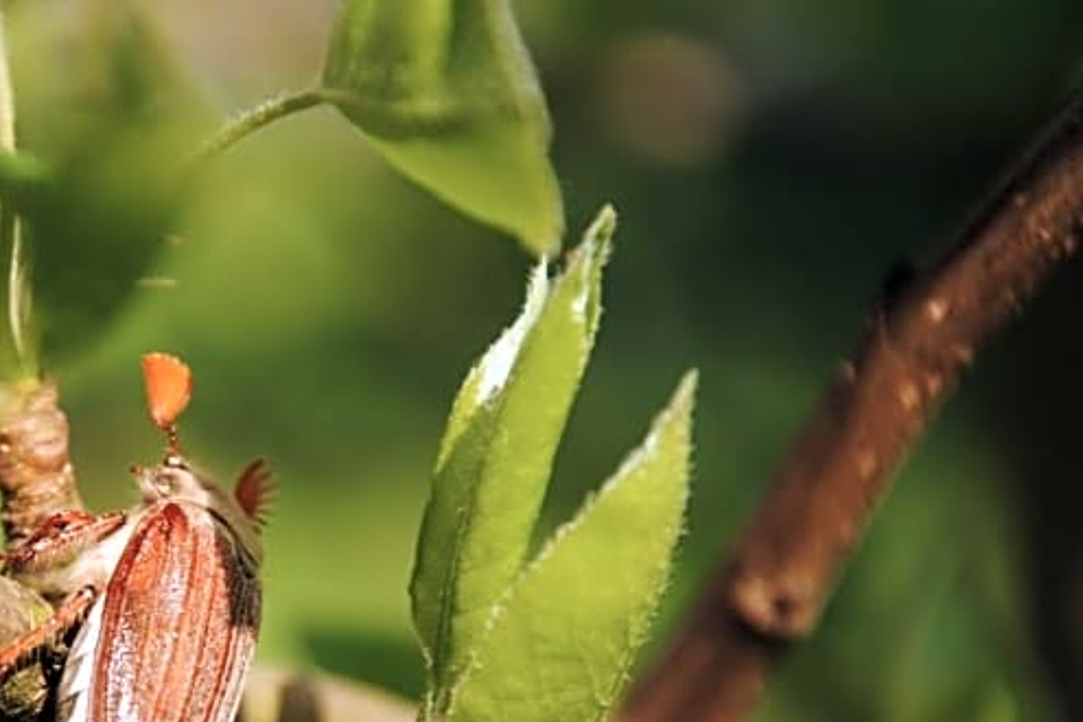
the young leaf at (x=499, y=460) depth from viewpoint: 17.6 cm
closer to camera (point (x=1005, y=263) vs point (x=526, y=432)): point (x=526, y=432)
point (x=867, y=453) distance to camera: 22.7 cm
measured depth of point (x=955, y=322): 21.7 cm
3D distance between point (x=955, y=322) and the young leaf at (x=499, y=460): 5.5 cm
